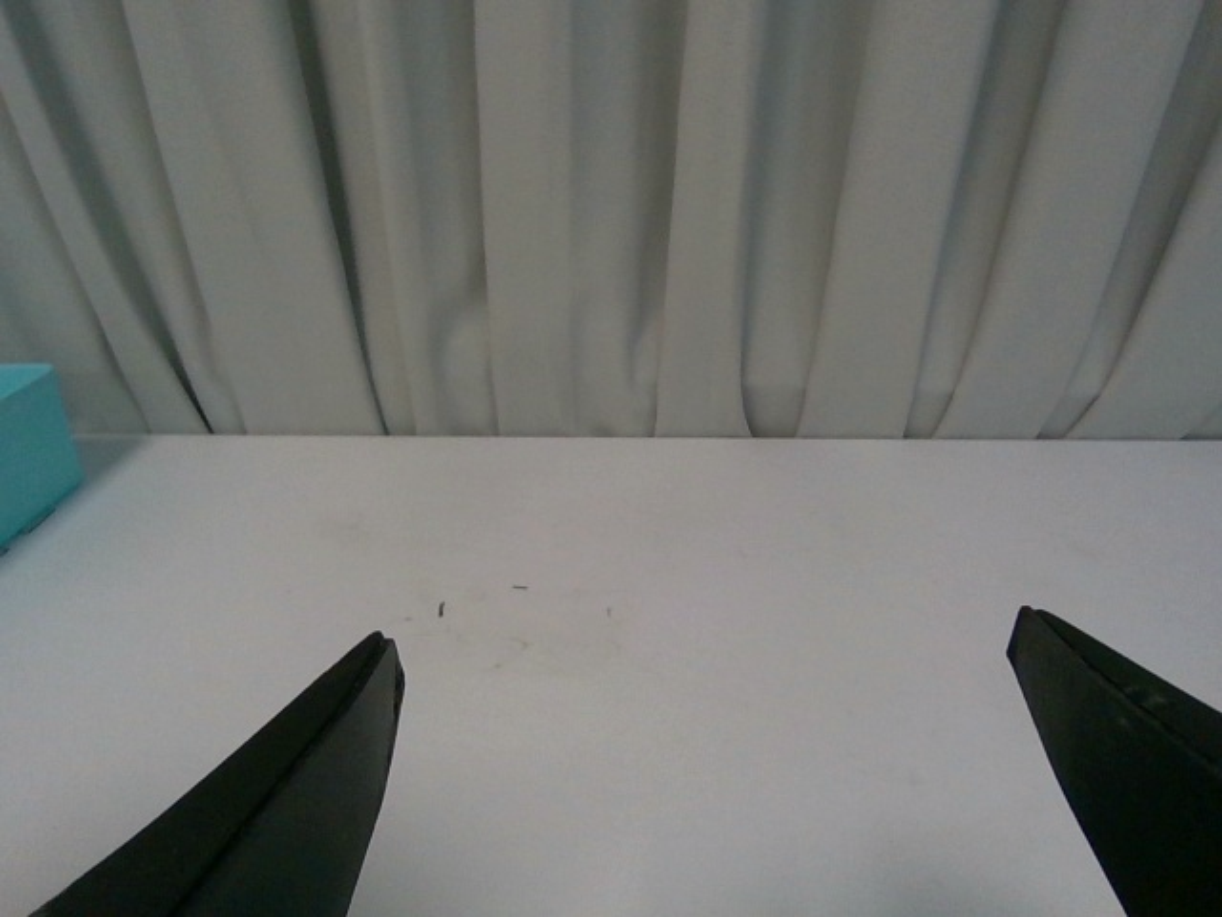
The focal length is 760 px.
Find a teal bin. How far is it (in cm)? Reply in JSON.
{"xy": [41, 467], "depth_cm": 55.9}
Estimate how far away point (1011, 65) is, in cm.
52.1
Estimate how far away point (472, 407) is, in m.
0.676
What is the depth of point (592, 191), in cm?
56.3
